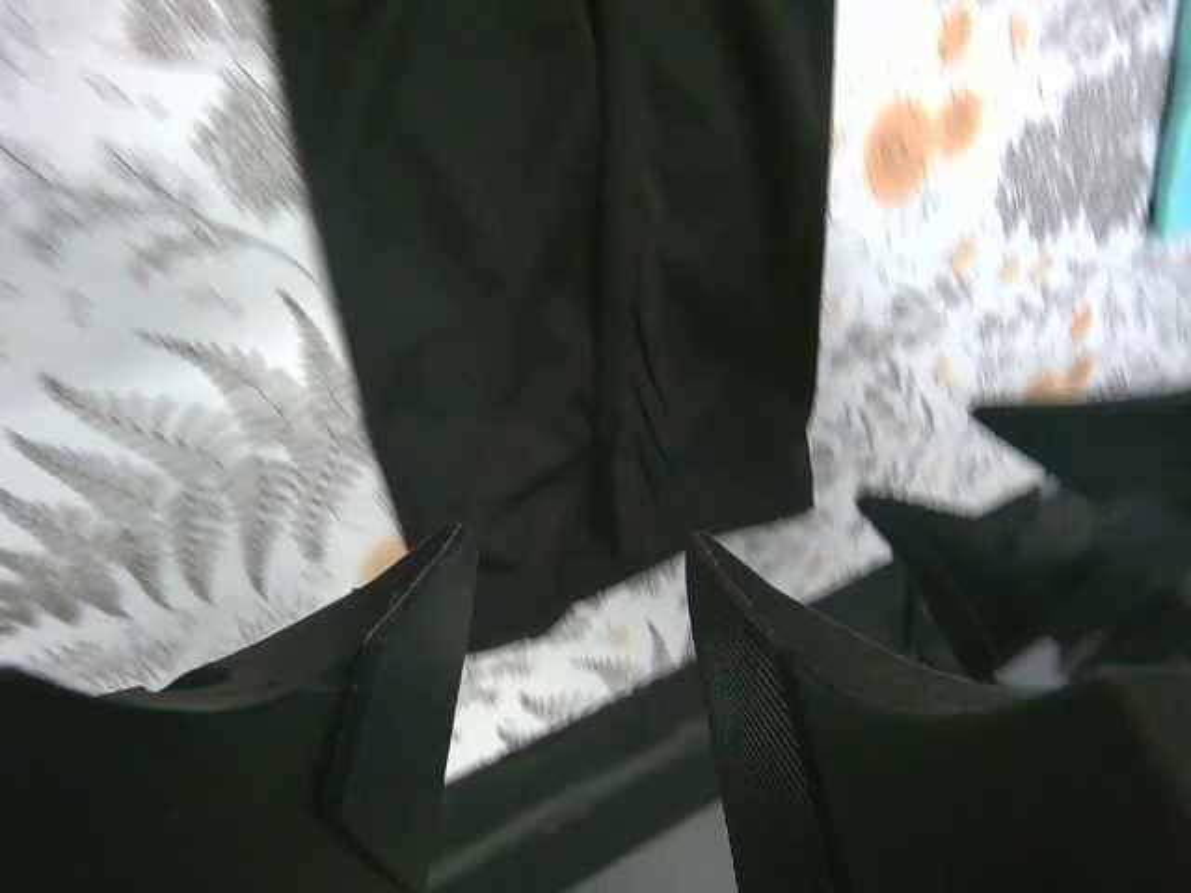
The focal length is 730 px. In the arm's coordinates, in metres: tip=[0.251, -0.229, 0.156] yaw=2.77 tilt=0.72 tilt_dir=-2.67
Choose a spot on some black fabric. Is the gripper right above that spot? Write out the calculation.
Black fabric: pixel (568, 194)
Where the gripper would land: (389, 387)
Error right in the picture ~ 0.068 m
Error up in the picture ~ 0.064 m
Picture right, in the arm's axes = (cos(yaw), sin(yaw)) = (cos(2.77), sin(2.77)) = (-0.932, 0.363)
Picture up, in the arm's axes = (-sin(yaw), cos(yaw)) = (-0.363, -0.932)
Move = error right * picture right + error up * picture up = 0.068 * (-0.932, 0.363) + 0.064 * (-0.363, -0.932) = (-0.087, -0.035) m
Goal = tip + move = (0.251, -0.229) + (-0.087, -0.035) = (0.164, -0.264) m
Distance to move = sqrt((-0.087)**2 + (-0.035)**2) = 0.094 m
Lined up (within 0.02 m)? 0.094 >= 0.02, so no
